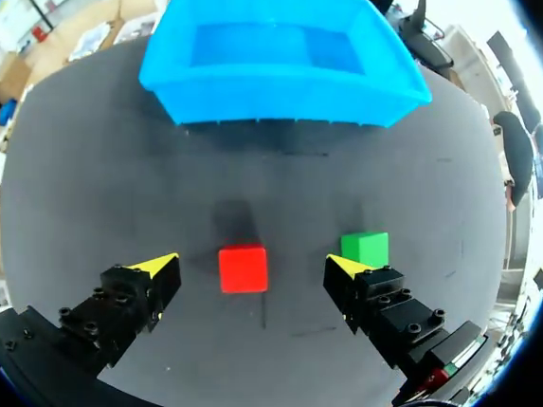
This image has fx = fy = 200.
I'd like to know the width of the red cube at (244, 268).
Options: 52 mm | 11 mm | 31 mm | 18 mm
31 mm
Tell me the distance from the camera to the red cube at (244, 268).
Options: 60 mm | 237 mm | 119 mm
119 mm
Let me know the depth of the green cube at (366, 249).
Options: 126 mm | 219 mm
126 mm
